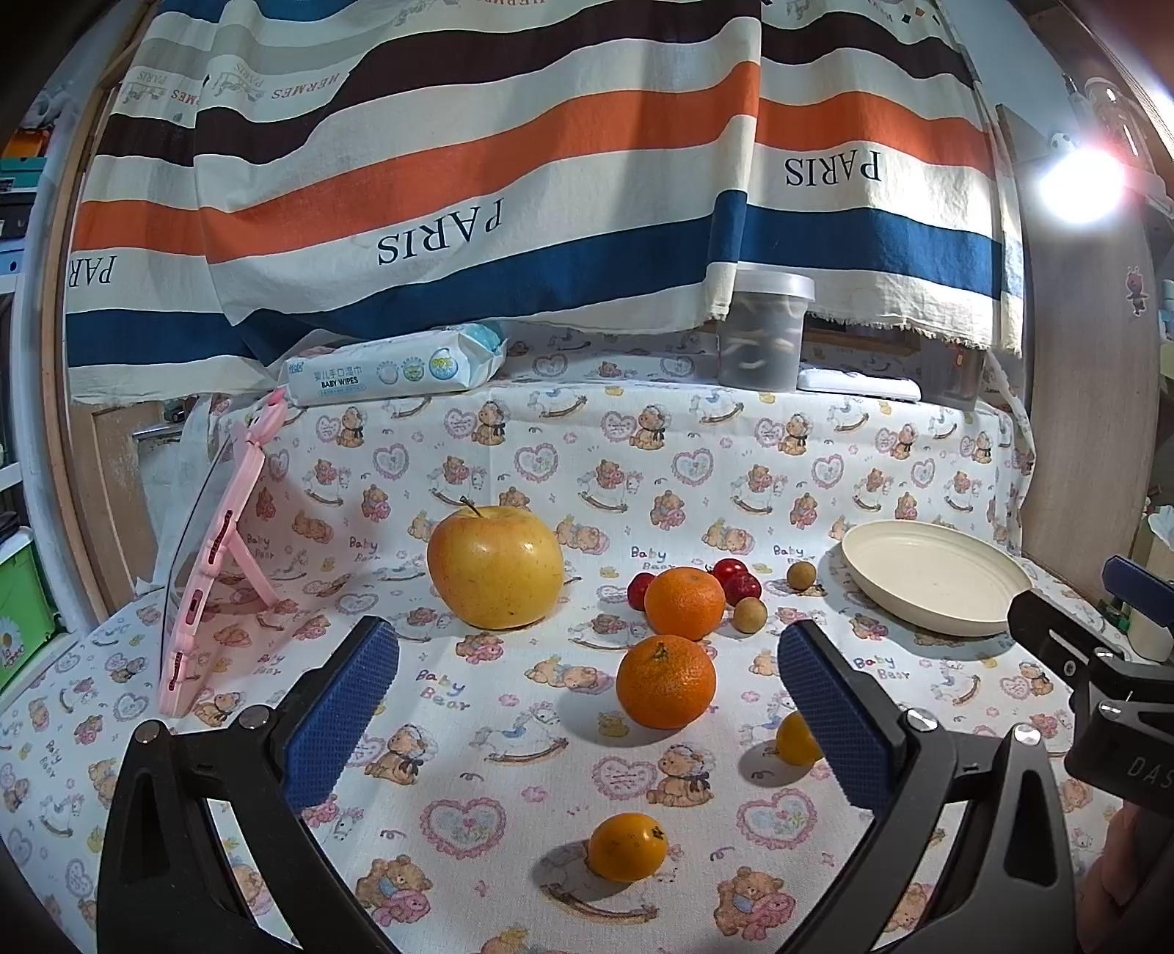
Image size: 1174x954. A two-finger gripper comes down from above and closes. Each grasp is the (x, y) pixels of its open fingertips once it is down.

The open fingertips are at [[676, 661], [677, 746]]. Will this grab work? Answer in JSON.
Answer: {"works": true}

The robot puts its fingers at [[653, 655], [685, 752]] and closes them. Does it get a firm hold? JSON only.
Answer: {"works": true}

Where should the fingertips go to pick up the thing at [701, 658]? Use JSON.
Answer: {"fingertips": [[597, 691], [731, 704]]}

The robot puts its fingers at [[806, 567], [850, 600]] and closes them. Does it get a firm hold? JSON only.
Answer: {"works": false, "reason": "misses"}

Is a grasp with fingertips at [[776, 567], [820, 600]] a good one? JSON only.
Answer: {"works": true}

